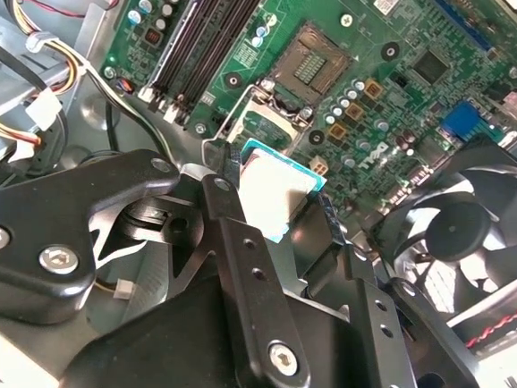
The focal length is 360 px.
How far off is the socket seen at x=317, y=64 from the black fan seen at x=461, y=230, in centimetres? approximately 13.6 cm
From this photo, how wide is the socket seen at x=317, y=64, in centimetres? approximately 4.0 cm
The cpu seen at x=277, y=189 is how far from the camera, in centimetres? approximately 15.0 cm
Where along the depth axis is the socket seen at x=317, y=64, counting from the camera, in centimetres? approximately 23.7 cm
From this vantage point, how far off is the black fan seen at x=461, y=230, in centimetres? approximately 18.8 cm
